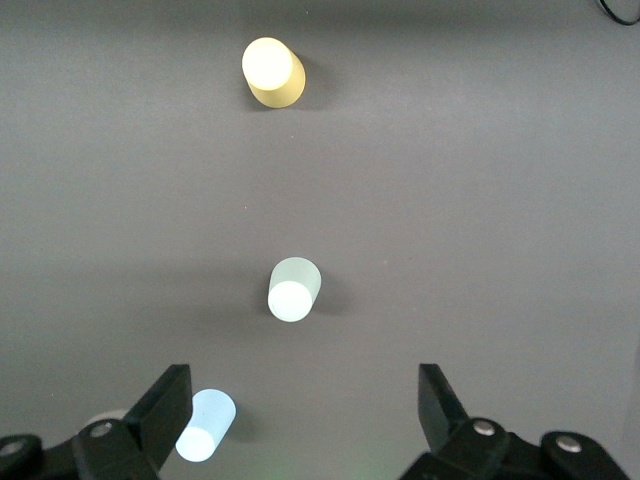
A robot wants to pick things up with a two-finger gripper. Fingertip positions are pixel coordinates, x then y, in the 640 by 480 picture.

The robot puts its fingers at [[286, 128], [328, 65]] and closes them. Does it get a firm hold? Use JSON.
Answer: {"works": false, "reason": "misses"}

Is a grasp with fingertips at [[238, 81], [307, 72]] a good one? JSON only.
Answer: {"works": true}

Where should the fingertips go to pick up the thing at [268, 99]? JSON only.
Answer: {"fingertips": [[246, 96], [301, 53]]}

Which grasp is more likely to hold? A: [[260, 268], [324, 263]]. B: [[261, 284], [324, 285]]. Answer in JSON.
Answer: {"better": "B", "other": "slips"}

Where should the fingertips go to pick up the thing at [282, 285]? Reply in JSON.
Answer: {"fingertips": [[264, 282], [320, 297]]}

